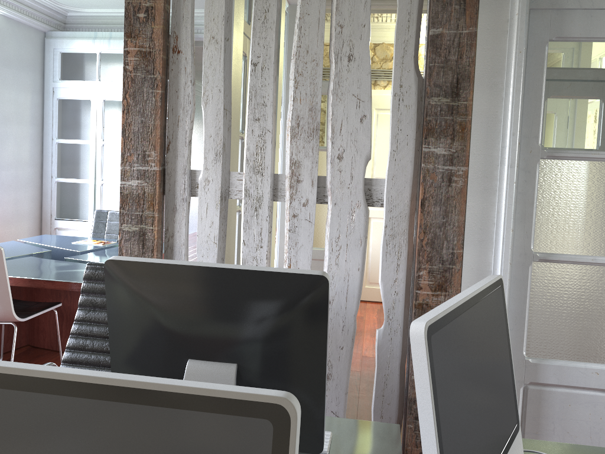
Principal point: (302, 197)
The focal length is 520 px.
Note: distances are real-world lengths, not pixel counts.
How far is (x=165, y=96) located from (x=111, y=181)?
3.78 m

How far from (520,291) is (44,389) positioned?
6.44 feet

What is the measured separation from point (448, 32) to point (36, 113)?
5042 millimetres

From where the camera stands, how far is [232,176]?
2267 mm

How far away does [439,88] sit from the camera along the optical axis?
81.3 inches

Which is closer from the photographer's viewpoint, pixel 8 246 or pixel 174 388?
pixel 174 388

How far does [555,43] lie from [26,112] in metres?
5.25

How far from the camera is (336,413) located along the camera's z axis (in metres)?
2.24

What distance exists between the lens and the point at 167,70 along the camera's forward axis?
2.28 meters

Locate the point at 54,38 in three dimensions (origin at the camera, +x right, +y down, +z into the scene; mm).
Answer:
(-2724, -1749, 5736)

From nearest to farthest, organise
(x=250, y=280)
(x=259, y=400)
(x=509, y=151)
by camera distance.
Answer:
(x=259, y=400) → (x=250, y=280) → (x=509, y=151)

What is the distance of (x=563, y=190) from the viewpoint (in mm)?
2075

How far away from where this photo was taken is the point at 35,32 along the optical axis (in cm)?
560

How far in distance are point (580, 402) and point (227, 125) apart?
1842 millimetres

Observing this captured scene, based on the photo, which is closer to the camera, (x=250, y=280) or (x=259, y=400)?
(x=259, y=400)

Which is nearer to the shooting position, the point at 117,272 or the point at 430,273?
the point at 117,272

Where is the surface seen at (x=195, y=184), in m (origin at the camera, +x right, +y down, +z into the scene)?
(-0.47, -0.06, 2.29)

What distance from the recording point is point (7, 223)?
5.34m

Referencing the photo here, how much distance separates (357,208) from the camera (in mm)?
2179

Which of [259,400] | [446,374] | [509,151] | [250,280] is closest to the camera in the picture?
[259,400]

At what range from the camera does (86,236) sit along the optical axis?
5.81 metres

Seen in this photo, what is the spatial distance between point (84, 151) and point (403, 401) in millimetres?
5118

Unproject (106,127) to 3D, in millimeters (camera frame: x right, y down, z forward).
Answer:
(-2282, -817, 6077)
